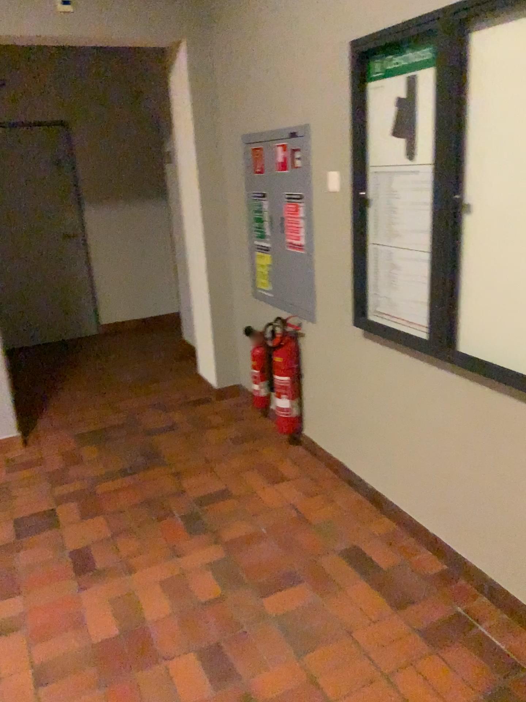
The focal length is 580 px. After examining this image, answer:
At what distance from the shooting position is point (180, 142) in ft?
12.2

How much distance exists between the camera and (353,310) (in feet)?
8.71

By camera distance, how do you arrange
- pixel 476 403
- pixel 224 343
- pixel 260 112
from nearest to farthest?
pixel 476 403 → pixel 260 112 → pixel 224 343

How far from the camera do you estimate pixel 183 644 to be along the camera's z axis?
2.04 m

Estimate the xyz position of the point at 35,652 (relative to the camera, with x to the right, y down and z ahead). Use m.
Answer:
(-0.79, 1.08, 2.04)

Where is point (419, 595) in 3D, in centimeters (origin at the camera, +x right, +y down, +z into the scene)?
(59, 94, 218)

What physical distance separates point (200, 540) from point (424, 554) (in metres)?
0.96

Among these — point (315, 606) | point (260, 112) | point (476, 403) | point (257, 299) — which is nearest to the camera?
point (476, 403)

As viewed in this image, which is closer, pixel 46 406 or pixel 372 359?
pixel 372 359

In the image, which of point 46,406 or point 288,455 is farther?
point 46,406

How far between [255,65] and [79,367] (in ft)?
9.42

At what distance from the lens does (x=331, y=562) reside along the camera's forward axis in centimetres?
240

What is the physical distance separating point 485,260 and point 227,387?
2546mm

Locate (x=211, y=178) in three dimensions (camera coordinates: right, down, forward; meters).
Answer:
(-0.33, -1.06, 3.74)

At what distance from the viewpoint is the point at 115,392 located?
14.3 ft

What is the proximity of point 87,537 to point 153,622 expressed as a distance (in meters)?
0.66

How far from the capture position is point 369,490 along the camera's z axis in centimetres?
282

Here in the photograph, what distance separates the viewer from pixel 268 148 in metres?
3.13

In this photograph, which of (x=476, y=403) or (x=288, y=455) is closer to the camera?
(x=476, y=403)

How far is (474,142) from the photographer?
182 centimetres

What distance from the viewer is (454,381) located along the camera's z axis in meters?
2.10

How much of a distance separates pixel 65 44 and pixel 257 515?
8.94 ft

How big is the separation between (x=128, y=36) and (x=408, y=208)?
6.96 ft
